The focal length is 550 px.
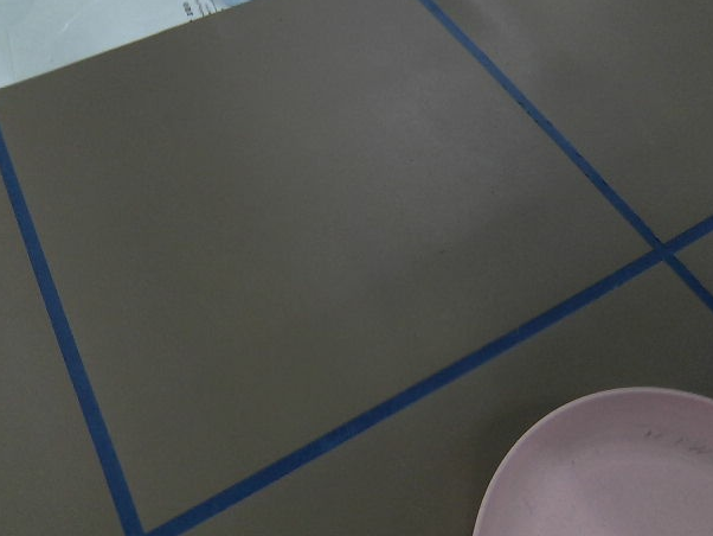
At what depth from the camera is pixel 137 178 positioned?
41.7cm

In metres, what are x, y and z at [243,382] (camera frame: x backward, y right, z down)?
(-0.348, -0.072, 0.073)

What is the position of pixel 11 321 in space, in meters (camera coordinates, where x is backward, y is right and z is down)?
(-0.362, -0.229, 0.036)

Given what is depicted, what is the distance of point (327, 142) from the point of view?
437 mm

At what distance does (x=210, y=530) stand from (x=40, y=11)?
1.872 ft

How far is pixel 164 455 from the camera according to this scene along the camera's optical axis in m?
0.326

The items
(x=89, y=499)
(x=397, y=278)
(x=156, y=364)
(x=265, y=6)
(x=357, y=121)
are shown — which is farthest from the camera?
(x=265, y=6)

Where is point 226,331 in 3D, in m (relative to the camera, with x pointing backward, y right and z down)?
(-0.363, -0.086, 0.042)

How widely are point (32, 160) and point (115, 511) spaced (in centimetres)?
27.2

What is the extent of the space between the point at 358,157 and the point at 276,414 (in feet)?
0.676

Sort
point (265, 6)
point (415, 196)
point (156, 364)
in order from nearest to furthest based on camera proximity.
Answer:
1. point (156, 364)
2. point (415, 196)
3. point (265, 6)

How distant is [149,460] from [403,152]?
0.283m

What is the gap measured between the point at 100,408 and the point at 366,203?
22.7cm

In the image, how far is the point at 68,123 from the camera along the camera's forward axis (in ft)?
1.438

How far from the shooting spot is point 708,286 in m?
0.390

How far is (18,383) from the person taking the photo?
34.3 centimetres

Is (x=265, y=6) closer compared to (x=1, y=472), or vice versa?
(x=1, y=472)

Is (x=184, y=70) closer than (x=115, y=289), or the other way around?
(x=115, y=289)

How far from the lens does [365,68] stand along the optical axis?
475 mm

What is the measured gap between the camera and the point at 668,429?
13.19 inches

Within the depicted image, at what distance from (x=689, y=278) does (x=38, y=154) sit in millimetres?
493

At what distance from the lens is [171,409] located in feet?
1.111

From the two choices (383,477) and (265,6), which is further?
(265,6)
